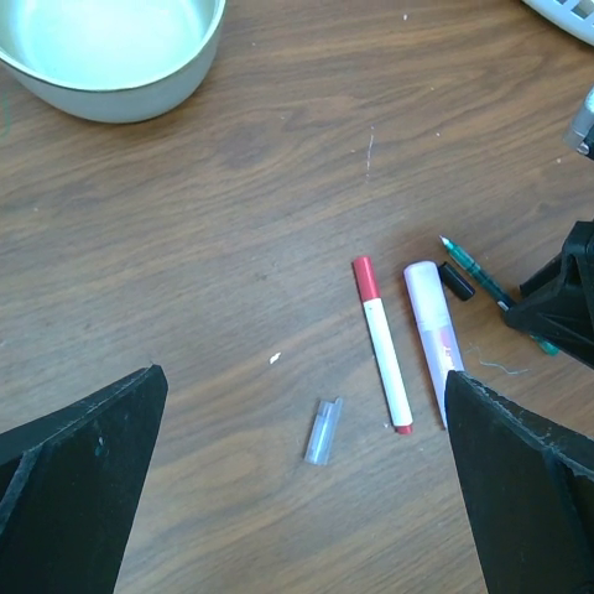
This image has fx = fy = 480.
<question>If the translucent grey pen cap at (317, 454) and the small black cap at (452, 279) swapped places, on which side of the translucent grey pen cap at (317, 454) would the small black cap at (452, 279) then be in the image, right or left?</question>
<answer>Left</answer>
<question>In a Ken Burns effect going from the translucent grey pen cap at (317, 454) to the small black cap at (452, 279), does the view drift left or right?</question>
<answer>Right</answer>
